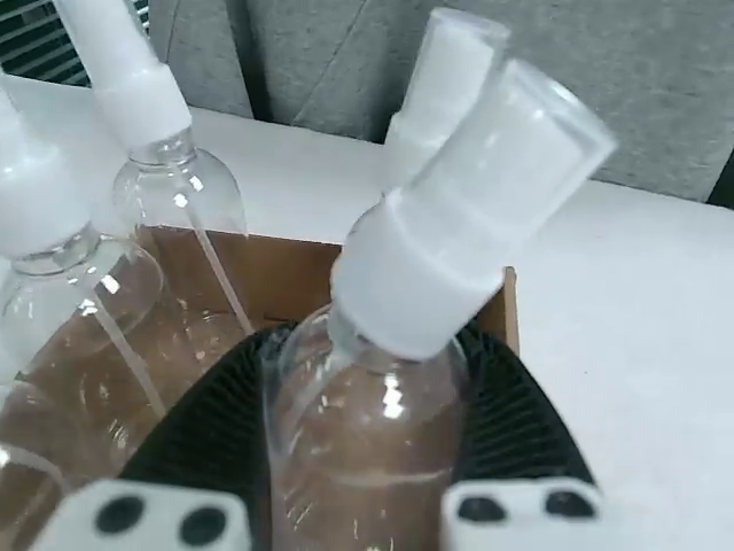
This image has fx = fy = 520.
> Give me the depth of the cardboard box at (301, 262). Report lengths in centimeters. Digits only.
27.4
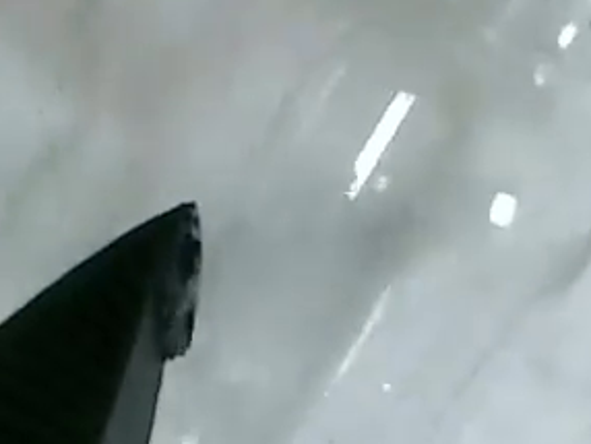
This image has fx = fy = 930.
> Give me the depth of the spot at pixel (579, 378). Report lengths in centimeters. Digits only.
18.3
